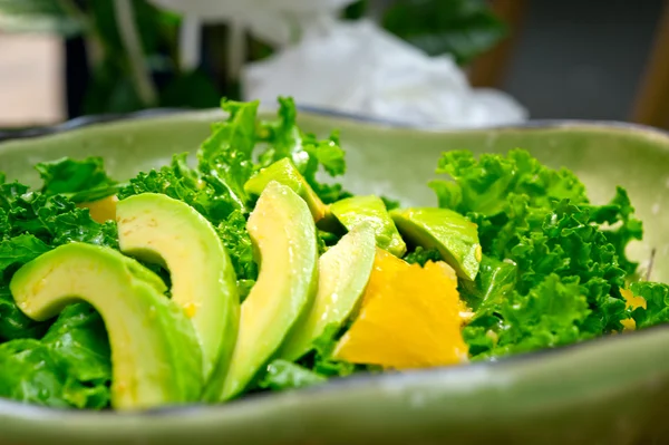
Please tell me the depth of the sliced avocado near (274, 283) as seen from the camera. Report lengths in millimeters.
The depth is 363mm.
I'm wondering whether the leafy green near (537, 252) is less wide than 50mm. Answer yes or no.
No.
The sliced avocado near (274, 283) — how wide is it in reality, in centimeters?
roughly 2.0cm
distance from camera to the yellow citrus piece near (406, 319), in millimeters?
357mm or so.
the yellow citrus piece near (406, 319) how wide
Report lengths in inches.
Roughly 1.6in.
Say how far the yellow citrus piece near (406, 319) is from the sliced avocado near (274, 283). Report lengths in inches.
~1.8in
